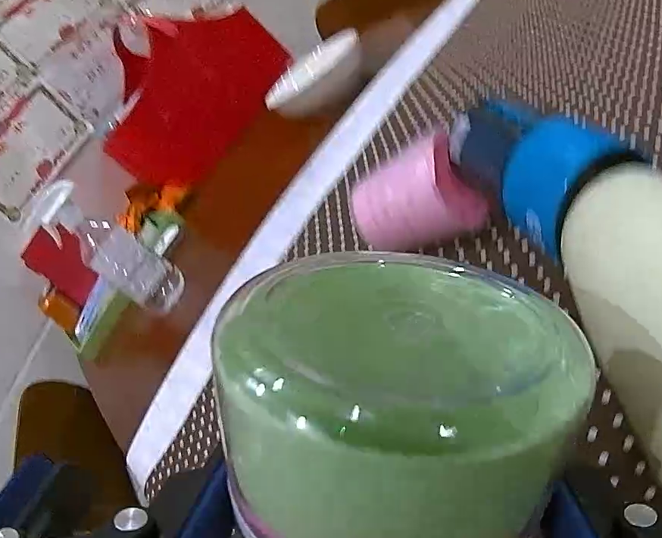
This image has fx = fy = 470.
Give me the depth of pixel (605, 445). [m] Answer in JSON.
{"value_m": 0.153}

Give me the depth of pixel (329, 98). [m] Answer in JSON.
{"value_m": 0.623}

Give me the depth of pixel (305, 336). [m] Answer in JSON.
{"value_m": 0.079}

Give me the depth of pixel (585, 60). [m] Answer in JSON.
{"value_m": 0.321}

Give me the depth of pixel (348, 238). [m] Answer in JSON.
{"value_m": 0.376}

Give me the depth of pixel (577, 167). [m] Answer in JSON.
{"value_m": 0.168}

